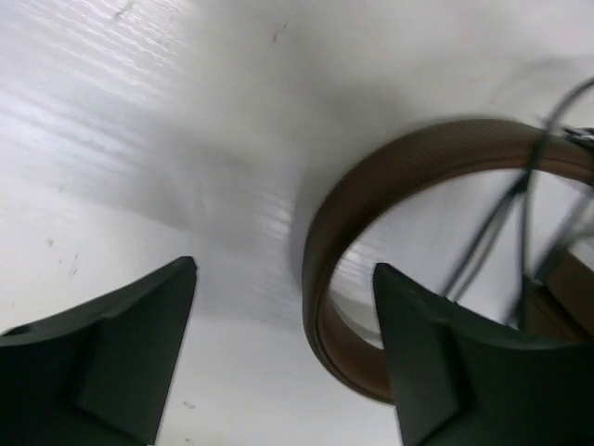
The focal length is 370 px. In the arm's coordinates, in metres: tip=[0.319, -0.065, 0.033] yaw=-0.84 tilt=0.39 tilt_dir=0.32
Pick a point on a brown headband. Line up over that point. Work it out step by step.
Brown headband: at (442, 152)
Going straight down, the gripper lands at: (276, 238)
Error right in the picture ≈ 0.055 m
Error up in the picture ≈ 0.049 m
Picture right, in the arm's axes = (cos(yaw), sin(yaw)) = (cos(-0.84), sin(-0.84)) = (0.667, -0.745)
Picture up, in the arm's axes = (-sin(yaw), cos(yaw)) = (0.745, 0.667)
Move = error right × picture right + error up × picture up = 0.055 × (0.667, -0.745) + 0.049 × (0.745, 0.667) = (0.073, -0.008) m
Target = tip + move = (0.319, -0.065) + (0.073, -0.008) = (0.392, -0.073) m
Distance to move = √(0.073² + (-0.008)²) = 0.073 m
Already lined up (within 0.02 m)? 0.073 ≥ 0.02, so no
